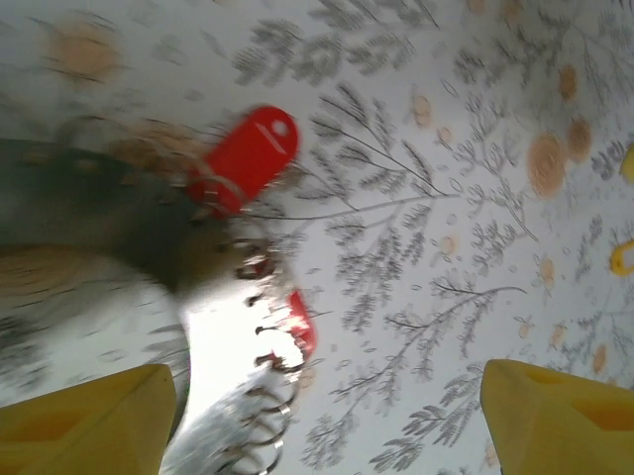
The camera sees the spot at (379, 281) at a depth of 0.175 metres.
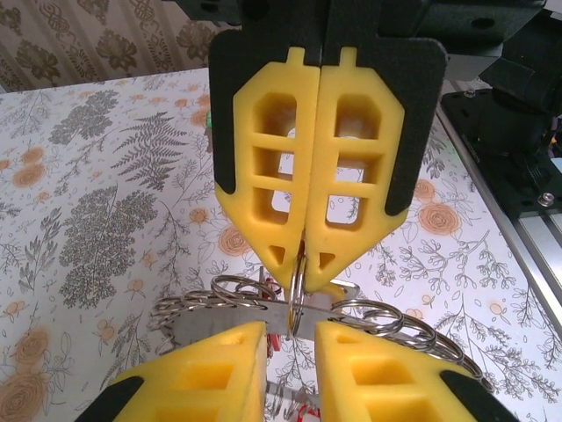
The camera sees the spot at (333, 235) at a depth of 0.093 metres.
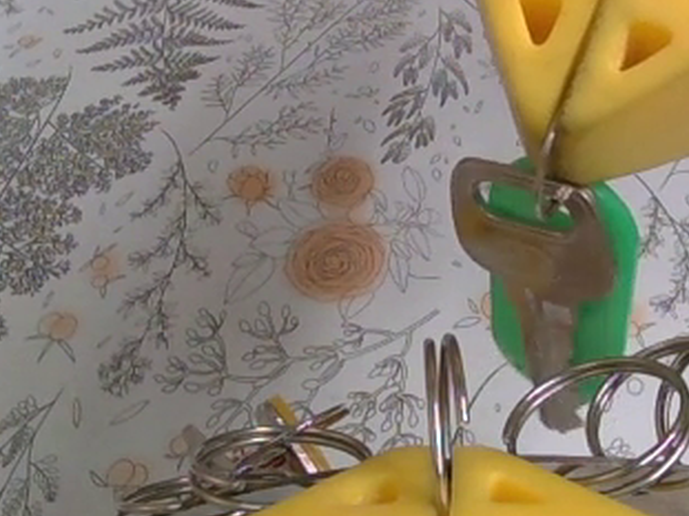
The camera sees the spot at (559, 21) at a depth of 0.093 metres.
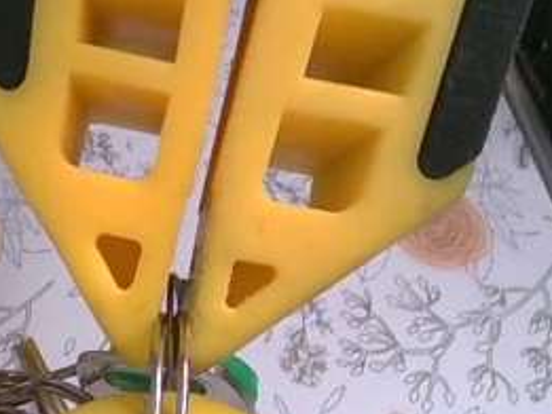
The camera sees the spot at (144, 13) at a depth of 0.089 metres.
